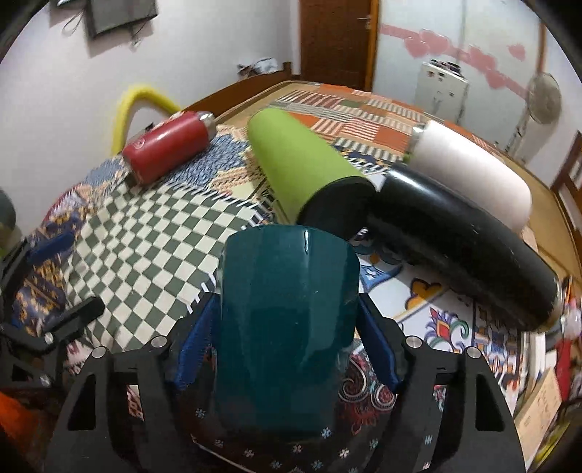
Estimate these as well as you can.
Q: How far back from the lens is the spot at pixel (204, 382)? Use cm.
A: 11.2 cm from the camera.
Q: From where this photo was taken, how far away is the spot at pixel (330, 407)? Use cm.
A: Its depth is about 8.5 cm.
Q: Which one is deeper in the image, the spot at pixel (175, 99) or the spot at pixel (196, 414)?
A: The spot at pixel (175, 99) is more distant.
